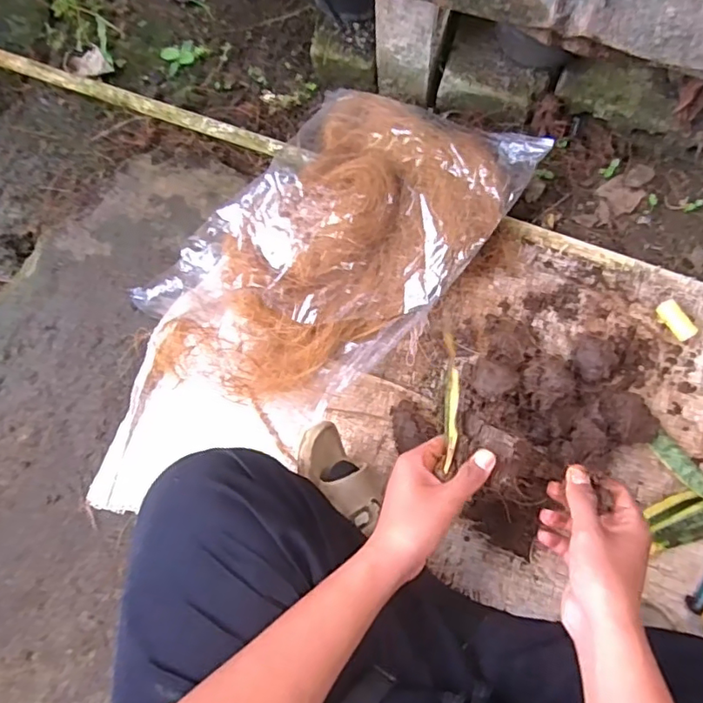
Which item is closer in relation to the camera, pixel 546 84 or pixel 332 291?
pixel 332 291

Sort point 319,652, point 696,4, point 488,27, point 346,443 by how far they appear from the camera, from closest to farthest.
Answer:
1. point 319,652
2. point 696,4
3. point 346,443
4. point 488,27

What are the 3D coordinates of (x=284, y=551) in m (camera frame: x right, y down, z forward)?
(-0.052, 0.159, 0.453)

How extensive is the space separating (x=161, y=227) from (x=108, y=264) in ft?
0.30

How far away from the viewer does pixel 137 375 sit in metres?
0.72

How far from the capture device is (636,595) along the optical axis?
402mm

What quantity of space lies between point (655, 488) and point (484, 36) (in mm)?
643

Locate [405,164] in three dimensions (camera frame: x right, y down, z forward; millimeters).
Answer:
(65, -219, 653)

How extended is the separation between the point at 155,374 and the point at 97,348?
0.10 meters

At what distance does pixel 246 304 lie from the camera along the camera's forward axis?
672 mm

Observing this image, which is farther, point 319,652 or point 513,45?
point 513,45

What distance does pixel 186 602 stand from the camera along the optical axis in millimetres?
432

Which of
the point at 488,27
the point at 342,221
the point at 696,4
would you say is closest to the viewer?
the point at 696,4

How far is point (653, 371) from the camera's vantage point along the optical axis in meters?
0.70

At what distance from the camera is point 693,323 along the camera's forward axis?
0.71 m

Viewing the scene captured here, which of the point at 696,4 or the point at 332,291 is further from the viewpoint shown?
the point at 332,291

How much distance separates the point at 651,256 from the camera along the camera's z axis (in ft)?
2.44

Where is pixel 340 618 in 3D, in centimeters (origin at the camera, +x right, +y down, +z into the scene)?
(-0.6, 19.0, 40.3)

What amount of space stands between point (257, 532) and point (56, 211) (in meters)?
0.62

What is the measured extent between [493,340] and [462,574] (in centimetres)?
28.2

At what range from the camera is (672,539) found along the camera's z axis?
62.5 cm

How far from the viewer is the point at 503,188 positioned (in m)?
0.68

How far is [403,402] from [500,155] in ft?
1.13
